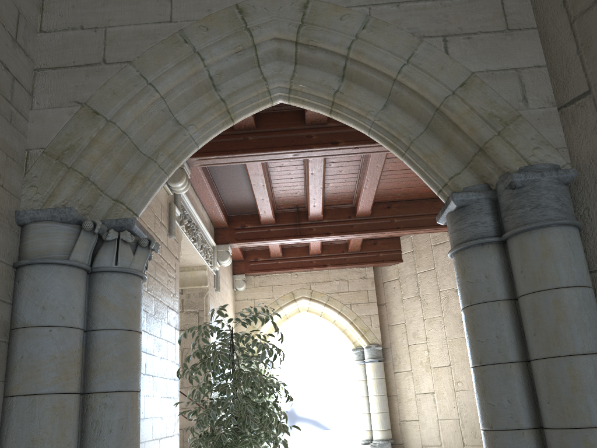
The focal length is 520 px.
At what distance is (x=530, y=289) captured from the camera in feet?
6.13

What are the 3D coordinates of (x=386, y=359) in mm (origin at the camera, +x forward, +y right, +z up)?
(7678, 1305, -1649)

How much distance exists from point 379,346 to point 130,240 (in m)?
5.94

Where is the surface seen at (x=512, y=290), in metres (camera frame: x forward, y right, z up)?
(1.98, 0.82, -0.16)

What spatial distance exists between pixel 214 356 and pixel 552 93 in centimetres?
217

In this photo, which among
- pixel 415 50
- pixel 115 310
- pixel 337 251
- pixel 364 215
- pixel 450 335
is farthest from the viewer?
pixel 337 251

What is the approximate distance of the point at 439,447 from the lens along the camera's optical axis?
270 inches

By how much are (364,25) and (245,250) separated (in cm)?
585

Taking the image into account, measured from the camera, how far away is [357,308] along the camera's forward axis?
7683mm

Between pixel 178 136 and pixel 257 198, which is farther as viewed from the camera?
pixel 257 198

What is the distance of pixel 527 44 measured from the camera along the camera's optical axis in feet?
7.02

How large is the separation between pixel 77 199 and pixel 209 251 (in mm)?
3718

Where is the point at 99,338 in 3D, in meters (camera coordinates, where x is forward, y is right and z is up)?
(1.96, -0.76, -0.34)

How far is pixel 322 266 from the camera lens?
775 centimetres

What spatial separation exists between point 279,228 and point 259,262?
154 centimetres

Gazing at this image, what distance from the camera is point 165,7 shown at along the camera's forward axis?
7.38 feet

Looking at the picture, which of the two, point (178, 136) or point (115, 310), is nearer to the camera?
point (115, 310)

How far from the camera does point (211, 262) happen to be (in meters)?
5.96

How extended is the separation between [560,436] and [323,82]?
5.47ft

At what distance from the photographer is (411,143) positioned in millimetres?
2199

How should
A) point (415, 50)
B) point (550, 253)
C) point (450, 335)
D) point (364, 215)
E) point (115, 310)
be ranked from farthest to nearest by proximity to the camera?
point (450, 335)
point (364, 215)
point (415, 50)
point (115, 310)
point (550, 253)

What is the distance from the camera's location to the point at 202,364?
133 inches

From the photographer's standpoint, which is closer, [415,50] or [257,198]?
[415,50]
